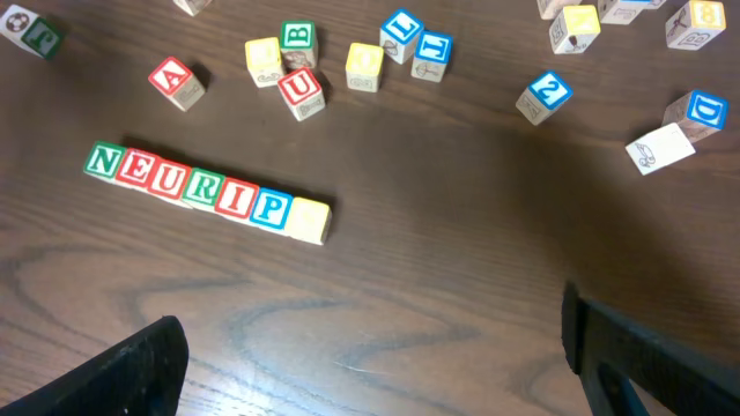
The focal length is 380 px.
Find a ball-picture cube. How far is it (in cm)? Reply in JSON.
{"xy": [548, 91], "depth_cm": 32.5}
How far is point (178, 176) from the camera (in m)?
0.31
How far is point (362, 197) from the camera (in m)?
0.33
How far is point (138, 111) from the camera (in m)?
0.35
